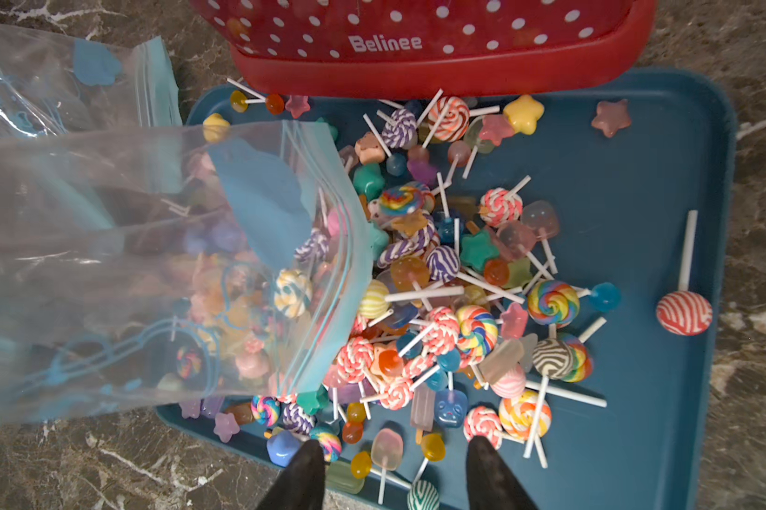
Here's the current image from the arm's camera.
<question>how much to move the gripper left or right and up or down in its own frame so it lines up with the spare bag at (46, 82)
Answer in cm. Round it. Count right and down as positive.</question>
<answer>(-25, -10)</answer>
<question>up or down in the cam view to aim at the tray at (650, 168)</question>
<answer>up</answer>
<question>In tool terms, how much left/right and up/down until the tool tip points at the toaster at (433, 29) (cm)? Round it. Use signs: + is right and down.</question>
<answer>(2, -12)</answer>
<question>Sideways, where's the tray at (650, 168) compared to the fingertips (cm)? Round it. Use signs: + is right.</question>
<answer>15</answer>
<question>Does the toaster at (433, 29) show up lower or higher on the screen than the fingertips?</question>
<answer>higher</answer>
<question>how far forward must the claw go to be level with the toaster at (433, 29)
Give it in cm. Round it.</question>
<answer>14</answer>
